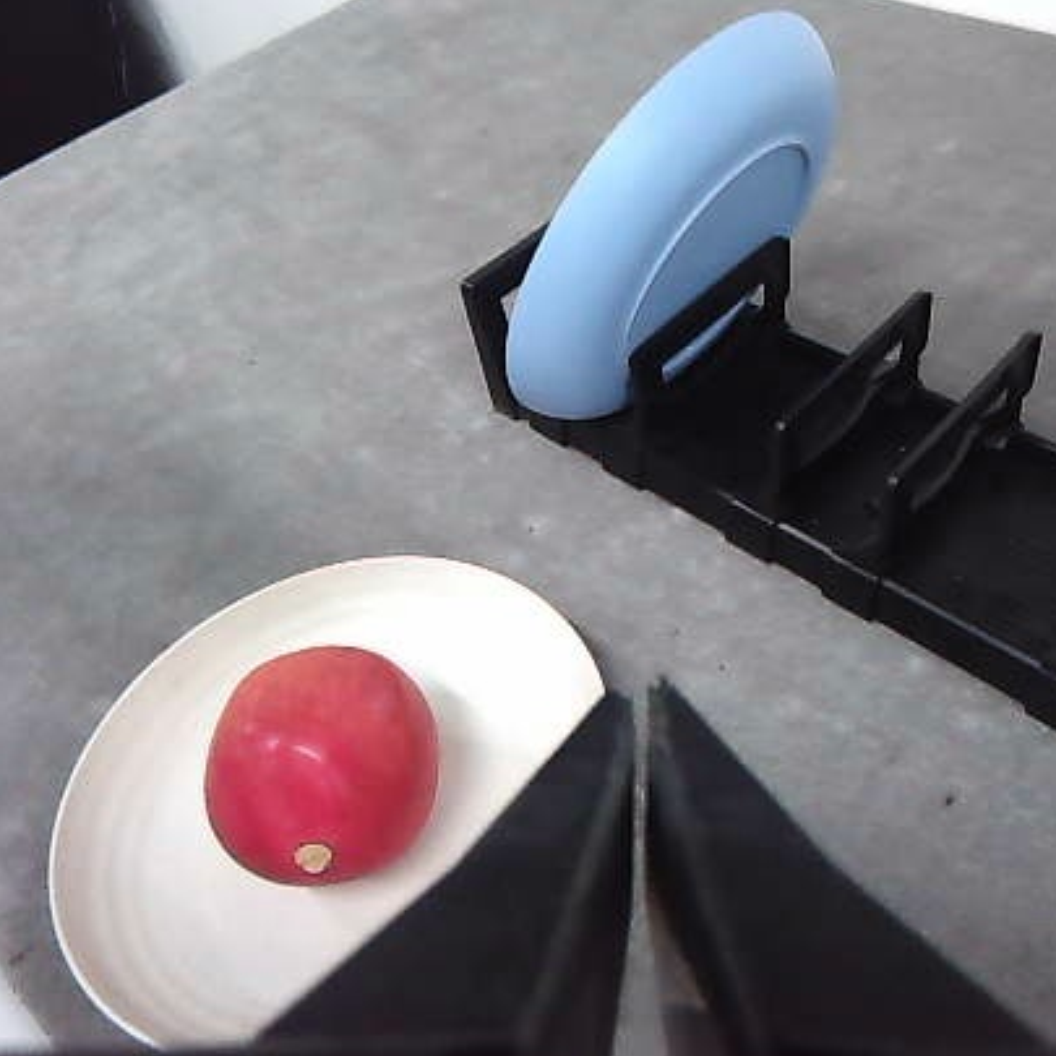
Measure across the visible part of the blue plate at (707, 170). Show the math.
Actual span ≈ 18.5 cm
Edges: (509, 379), (825, 53)
Span in the image = √((825 - 509)² + (379 - 53)²) = 454 px
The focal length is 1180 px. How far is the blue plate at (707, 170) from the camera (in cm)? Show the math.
Distance = focal length · actual span / span in the image = 1180 · 18.5 / 454 = 48.1 cm
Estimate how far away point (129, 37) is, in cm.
177.6
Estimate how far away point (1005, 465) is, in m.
0.517
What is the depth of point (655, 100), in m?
0.423
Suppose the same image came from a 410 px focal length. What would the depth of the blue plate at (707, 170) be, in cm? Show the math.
Distance = focal length · actual span / span in the image = 410 · 18.5 / 454 = 16.7 cm
